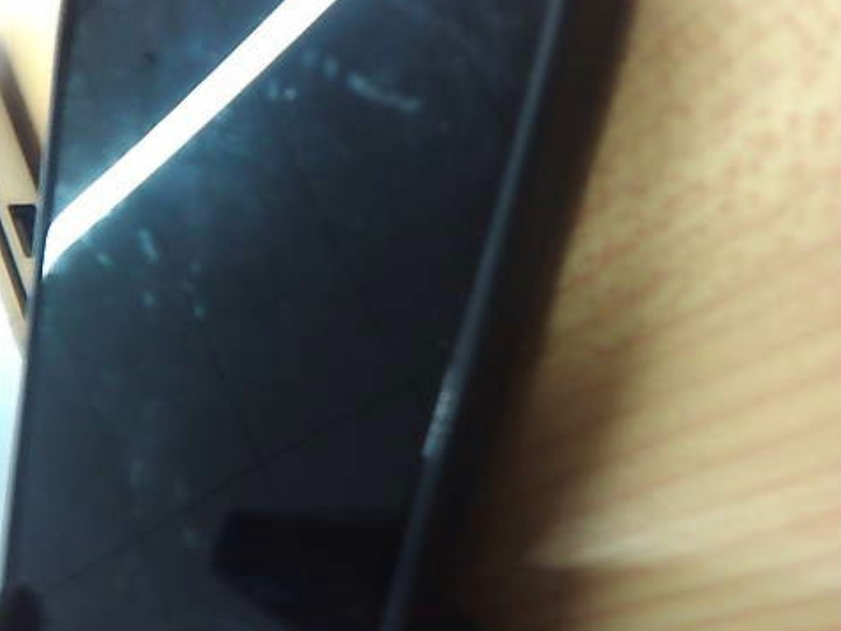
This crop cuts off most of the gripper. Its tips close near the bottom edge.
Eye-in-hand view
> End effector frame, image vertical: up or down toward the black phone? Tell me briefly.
Direction: up.
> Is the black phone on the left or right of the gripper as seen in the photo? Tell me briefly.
right
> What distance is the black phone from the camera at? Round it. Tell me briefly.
8 centimetres or so.
